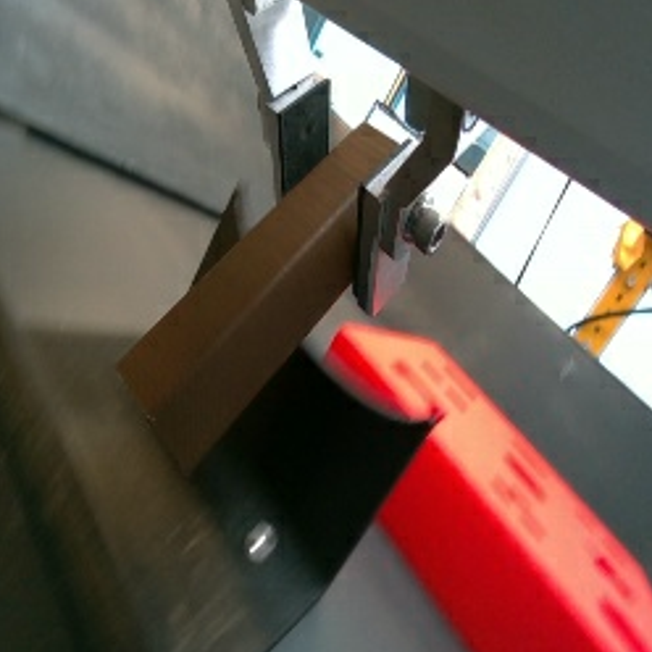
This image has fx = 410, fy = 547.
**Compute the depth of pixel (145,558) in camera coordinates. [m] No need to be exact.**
0.12 m.

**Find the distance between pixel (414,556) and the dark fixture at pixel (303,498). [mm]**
89 mm.

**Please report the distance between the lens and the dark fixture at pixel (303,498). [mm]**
166 mm.

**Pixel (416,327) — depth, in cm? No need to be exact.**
58 cm.

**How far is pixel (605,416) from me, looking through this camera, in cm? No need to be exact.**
49 cm.

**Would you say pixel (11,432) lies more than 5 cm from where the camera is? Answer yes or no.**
Yes.

